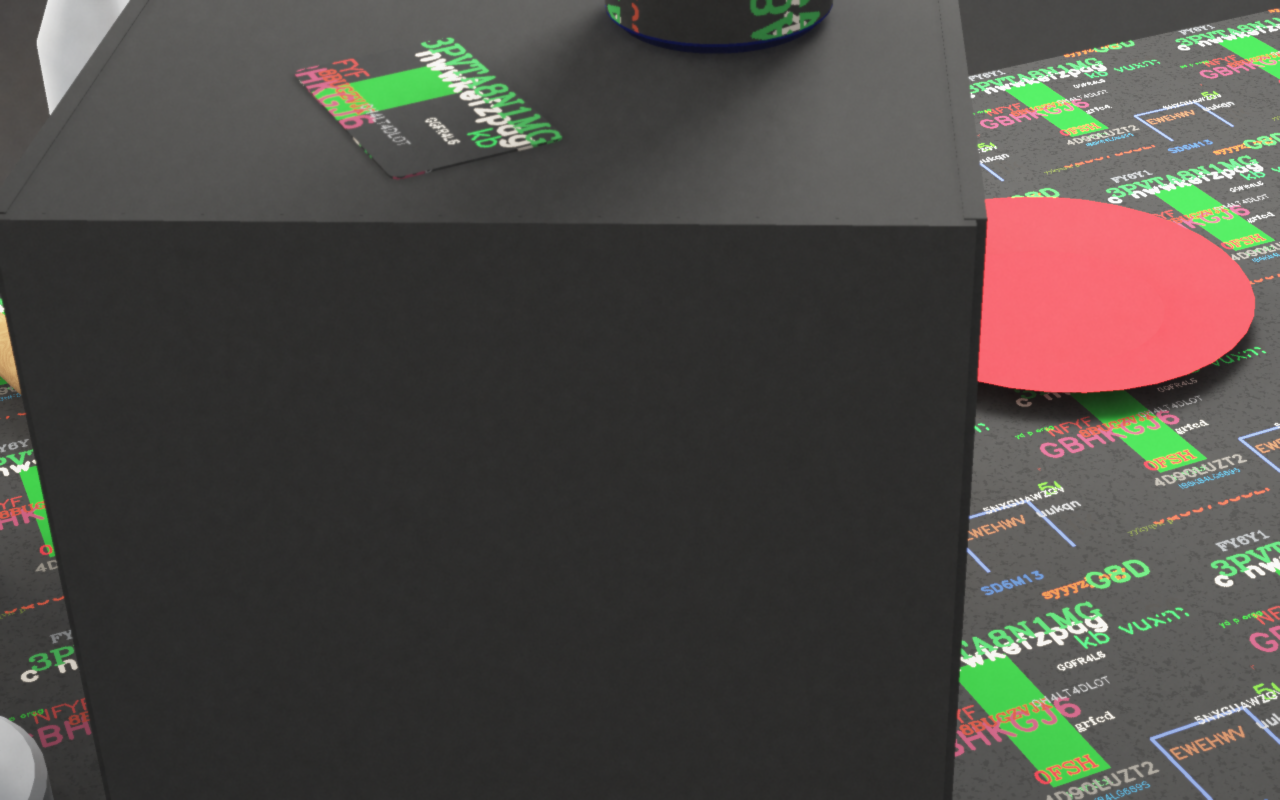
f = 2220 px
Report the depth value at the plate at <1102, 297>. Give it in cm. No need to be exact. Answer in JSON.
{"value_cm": 120}
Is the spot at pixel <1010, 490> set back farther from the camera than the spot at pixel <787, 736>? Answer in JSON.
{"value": true}
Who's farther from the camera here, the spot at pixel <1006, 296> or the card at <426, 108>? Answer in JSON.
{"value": "spot at pixel <1006, 296>"}
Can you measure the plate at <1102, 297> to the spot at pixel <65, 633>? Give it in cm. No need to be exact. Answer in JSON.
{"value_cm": 57}
